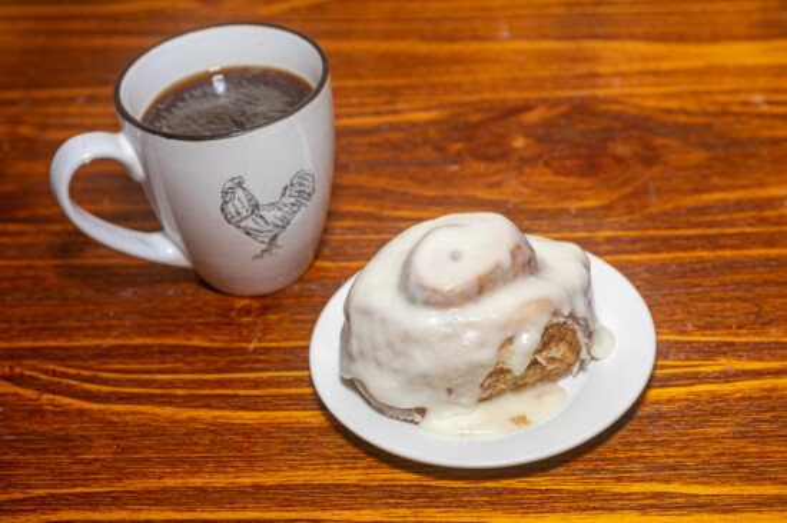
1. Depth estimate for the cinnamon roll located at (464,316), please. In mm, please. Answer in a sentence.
From the lens, the cinnamon roll located at (464,316) is about 588 mm away.
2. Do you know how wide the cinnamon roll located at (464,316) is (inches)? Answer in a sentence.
The width across the cinnamon roll located at (464,316) works out to 4.1 in.
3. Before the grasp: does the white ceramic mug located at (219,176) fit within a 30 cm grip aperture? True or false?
true
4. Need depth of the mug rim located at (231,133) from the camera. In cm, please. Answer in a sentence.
The mug rim located at (231,133) has a depth from the camera of 64.5 cm.
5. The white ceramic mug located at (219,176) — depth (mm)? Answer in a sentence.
The white ceramic mug located at (219,176) has a depth from the camera of 658 mm.
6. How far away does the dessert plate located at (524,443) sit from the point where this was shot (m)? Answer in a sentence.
Looking through the camera, the dessert plate located at (524,443) is about 0.582 m away.
